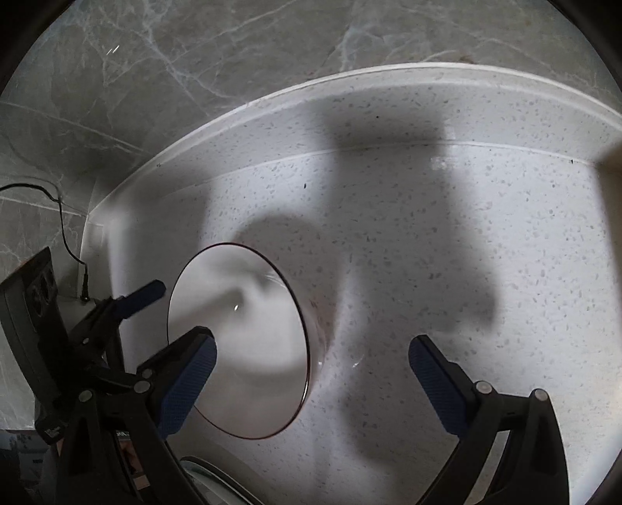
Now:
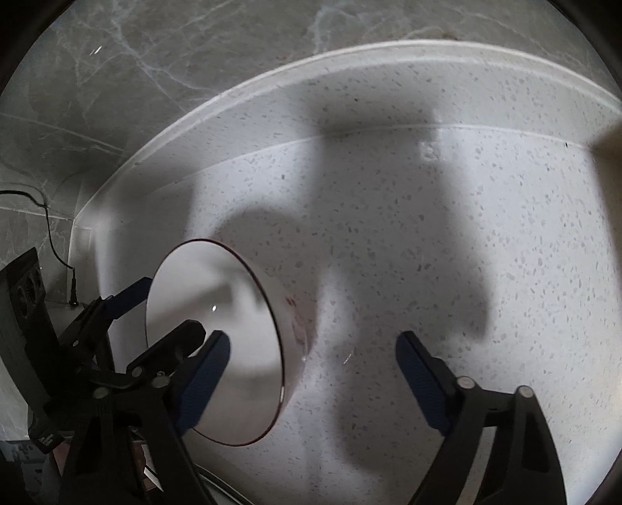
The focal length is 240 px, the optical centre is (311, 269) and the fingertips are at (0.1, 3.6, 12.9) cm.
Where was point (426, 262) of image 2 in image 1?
[437, 271]
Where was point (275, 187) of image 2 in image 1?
[297, 195]
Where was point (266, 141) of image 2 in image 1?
[289, 150]
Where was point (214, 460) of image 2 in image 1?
[222, 455]
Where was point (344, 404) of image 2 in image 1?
[356, 402]
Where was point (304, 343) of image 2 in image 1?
[324, 344]
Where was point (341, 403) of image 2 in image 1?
[353, 402]
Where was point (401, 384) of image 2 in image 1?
[412, 384]
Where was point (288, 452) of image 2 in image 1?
[298, 449]
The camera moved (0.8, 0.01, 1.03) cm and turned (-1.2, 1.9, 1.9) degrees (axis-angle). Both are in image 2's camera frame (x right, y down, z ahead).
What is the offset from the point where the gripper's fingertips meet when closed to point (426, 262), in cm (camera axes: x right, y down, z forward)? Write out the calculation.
In image 1: (437, 271)
Lens distortion: too large to triangulate
Estimated depth ≈ 13.1 cm
Right of the camera ≈ 6.8 cm
Down from the camera ≈ -0.4 cm
Offset = (right, down, depth) - fingertips = (6.8, -0.4, 13.1) - (0.1, 3.6, 12.9) = (6.7, -4.0, 0.2) cm
Between the fingers? no
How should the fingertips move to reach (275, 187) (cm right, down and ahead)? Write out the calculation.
In image 1: (297, 195)
Lens distortion: too large to triangulate
Estimated depth ≈ 17.8 cm
Right of the camera ≈ -2.8 cm
Down from the camera ≈ -6.3 cm
Offset = (right, down, depth) - fingertips = (-2.8, -6.3, 17.8) - (0.1, 3.6, 12.9) = (-2.9, -9.9, 4.9) cm
Between the fingers? no
